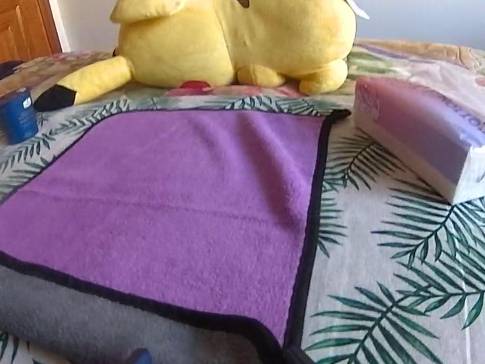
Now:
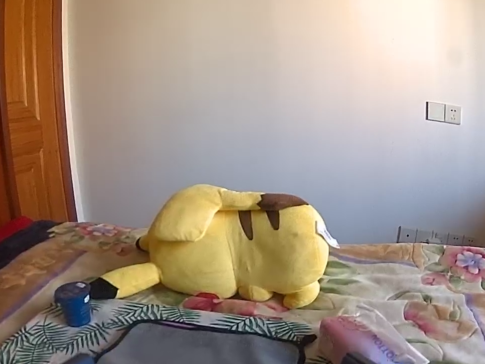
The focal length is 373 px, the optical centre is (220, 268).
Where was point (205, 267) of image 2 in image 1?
[188, 46]
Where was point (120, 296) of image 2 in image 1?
[80, 101]
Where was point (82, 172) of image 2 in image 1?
[67, 21]
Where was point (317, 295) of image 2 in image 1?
[344, 80]
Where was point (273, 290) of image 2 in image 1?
[283, 71]
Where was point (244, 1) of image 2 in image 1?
out of view
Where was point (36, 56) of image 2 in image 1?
out of view
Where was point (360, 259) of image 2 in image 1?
[396, 54]
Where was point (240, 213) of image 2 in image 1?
out of view
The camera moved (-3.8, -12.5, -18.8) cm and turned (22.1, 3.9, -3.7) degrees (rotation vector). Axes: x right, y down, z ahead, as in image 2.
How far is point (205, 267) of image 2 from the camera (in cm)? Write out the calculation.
Same point in image 1: (188, 46)
Lens distortion: too large to triangulate
Depth by eye ≈ 75.2 cm
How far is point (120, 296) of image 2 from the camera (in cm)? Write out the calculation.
Same point in image 1: (80, 101)
Lens distortion: too large to triangulate
Depth by eye ≈ 74.4 cm
